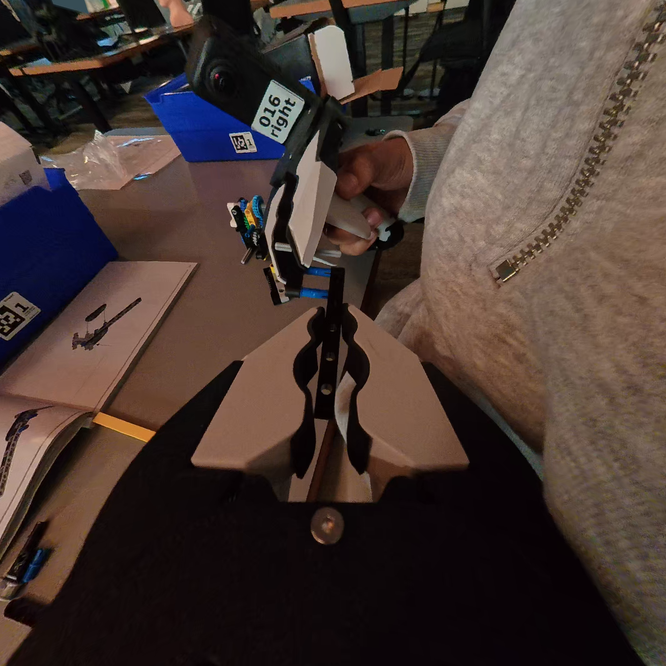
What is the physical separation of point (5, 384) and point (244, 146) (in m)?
0.453

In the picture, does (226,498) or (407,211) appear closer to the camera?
(226,498)

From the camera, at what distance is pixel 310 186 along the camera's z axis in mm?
161

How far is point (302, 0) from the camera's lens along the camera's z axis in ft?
4.098

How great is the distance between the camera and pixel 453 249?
0.126 metres

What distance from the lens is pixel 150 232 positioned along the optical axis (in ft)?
1.291

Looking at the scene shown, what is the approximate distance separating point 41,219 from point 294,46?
1.280 ft

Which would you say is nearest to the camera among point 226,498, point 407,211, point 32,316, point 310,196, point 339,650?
point 339,650

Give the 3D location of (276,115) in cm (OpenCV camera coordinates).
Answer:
(-4.5, -17.4, 22.4)

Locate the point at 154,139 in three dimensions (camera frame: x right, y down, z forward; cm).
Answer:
(-39.8, -43.1, 62.6)

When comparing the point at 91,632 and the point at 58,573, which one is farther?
the point at 58,573

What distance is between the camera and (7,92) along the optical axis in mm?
3002

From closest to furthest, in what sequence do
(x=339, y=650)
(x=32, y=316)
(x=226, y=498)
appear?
(x=339, y=650), (x=226, y=498), (x=32, y=316)

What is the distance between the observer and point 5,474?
19.3 cm

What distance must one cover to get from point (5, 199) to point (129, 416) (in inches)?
9.21

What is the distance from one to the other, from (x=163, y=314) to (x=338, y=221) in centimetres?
21.4

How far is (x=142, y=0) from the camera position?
2.252 meters

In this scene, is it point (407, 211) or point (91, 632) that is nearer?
point (91, 632)

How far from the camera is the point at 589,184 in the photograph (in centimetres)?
7.7

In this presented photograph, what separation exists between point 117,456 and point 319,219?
0.733 feet

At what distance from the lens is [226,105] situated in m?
0.210

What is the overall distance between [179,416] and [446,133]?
0.935 ft

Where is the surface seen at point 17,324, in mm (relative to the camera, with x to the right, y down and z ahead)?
(-314, -9, 280)
